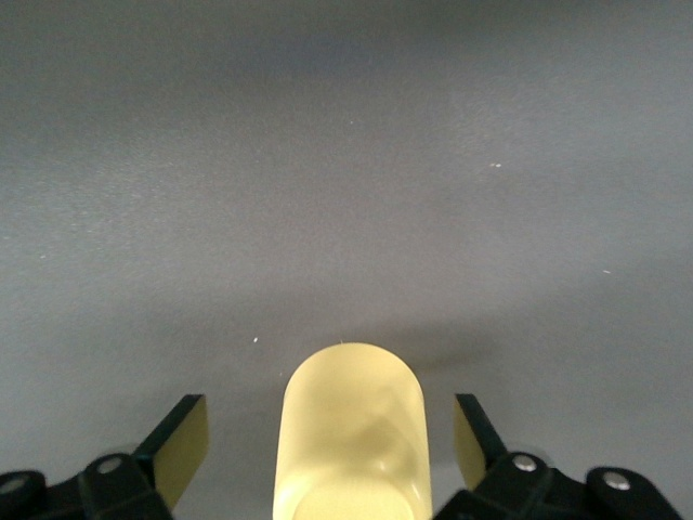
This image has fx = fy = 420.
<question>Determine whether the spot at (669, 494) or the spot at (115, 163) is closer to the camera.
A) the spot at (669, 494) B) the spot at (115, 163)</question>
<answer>B</answer>
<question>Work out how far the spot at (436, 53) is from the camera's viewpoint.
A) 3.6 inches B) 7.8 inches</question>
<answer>B</answer>
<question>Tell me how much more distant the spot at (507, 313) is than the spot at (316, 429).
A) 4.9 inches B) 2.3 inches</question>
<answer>B</answer>
